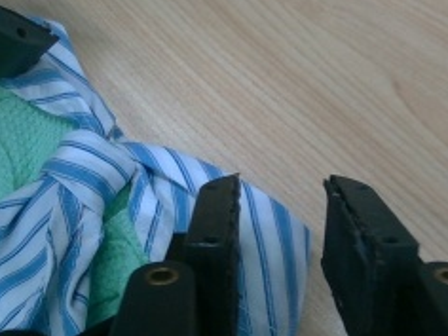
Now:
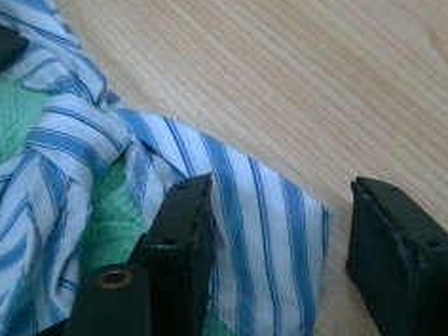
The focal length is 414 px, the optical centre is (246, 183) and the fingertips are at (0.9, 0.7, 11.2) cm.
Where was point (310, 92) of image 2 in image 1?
[287, 131]
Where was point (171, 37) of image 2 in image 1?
[166, 79]
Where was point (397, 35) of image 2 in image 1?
[365, 82]
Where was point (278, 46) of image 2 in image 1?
[260, 90]
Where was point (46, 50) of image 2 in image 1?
[68, 83]
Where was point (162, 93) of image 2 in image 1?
[156, 130]
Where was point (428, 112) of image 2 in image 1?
[390, 151]
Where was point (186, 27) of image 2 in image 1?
[179, 71]
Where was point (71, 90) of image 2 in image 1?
[89, 126]
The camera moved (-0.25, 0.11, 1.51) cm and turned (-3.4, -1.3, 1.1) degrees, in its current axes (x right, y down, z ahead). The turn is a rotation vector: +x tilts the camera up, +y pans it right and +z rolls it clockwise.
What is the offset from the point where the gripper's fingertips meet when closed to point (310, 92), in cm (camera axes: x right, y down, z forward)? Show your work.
Match in image 1: (287, 131)
Lens distortion: small
Corrected for the turn = (287, 131) rotated by (3.4, 1.3, -1.1) degrees = (296, 105)
Shift in x = 296 - 310 = -14 px
Pixels from centre = 296 - 246 = 50 px
Depth = (focal length * move right - pixels from centre * move ahead) / shift = (414 * (-0.25) - 50 * 1.51) / (-14) = (-103.5 - 75.5) / (-14) = -179 / (-14) = 12.8 cm
Right of the camera = (x - centre x) * depth / focal length = (310 - 246) * 12.8 / 414 = 2.0 cm
Down from the camera = (y - centre y) * depth / focal length = (92 - 183) * 12.8 / 414 = -2.8 cm
Offset = (right, down, depth) - fingertips = (2.0, -2.8, 12.8) - (0.9, 0.7, 11.2) = (1.1, -3.5, 1.6) cm
If I closed now, would that point be between the fingertips? no
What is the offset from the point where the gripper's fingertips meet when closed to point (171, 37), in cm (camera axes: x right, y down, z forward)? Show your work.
Match in image 1: (166, 79)
Lens distortion: small
Corrected for the turn = (166, 79) rotated by (3.4, 1.3, -1.1) degrees = (172, 54)
Shift in y = 54 - 37 = 17 px
Pixels from centre = 54 - 183 = -129 px
Depth = (focal length * move down - pixels from centre * move ahead) / shift = (414 * 0.11 - (-129) * 1.51) / 17 = (45.54 - (-194.79)) / 17 = 240.33 / 17 = 14.1 cm
Right of the camera = (x - centre x) * depth / focal length = (171 - 246) * 14.1 / 414 = -2.6 cm
Down from the camera = (y - centre y) * depth / focal length = (37 - 183) * 14.1 / 414 = -5.0 cm
Offset = (right, down, depth) - fingertips = (-2.6, -5.0, 14.1) - (0.9, 0.7, 11.2) = (-3.5, -5.7, 2.9) cm
If I closed now, would that point be between the fingertips? no
